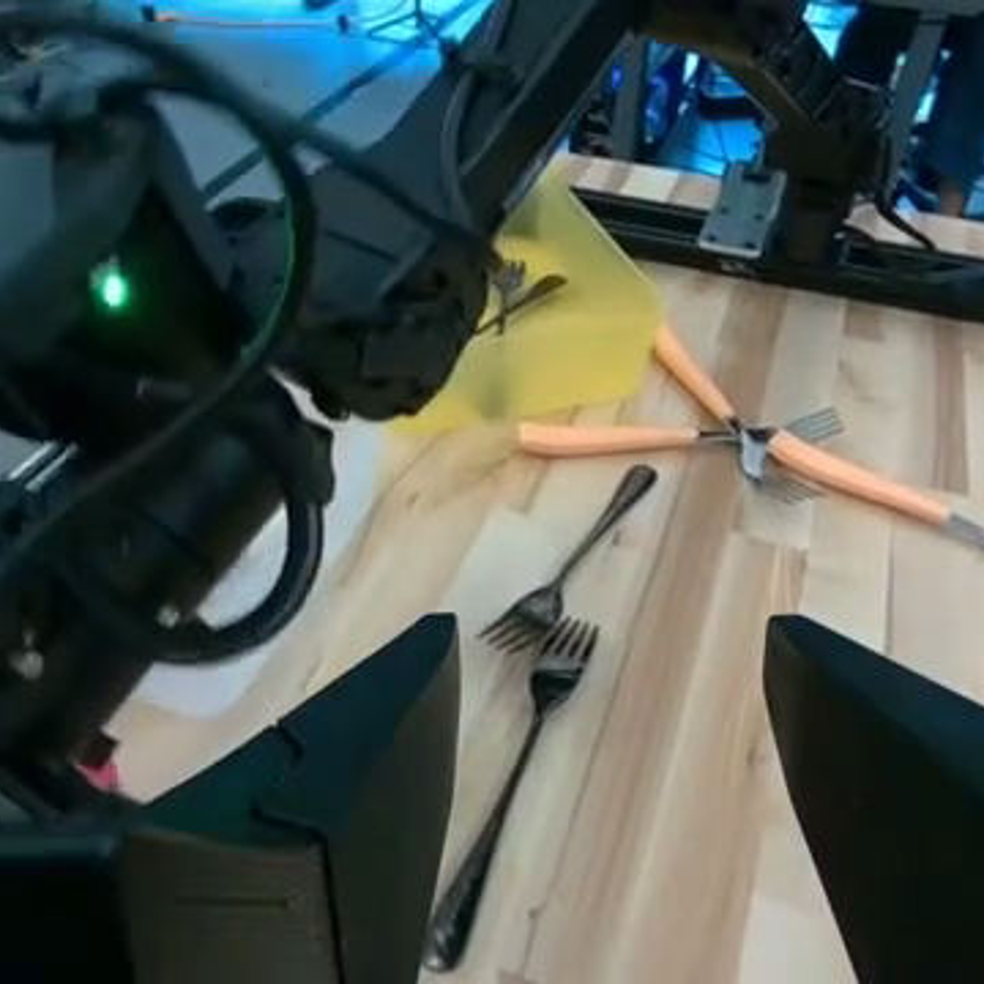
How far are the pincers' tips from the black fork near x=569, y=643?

12.9 in

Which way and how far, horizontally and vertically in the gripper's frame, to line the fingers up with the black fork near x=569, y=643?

right 0.2 in; down 6.2 in

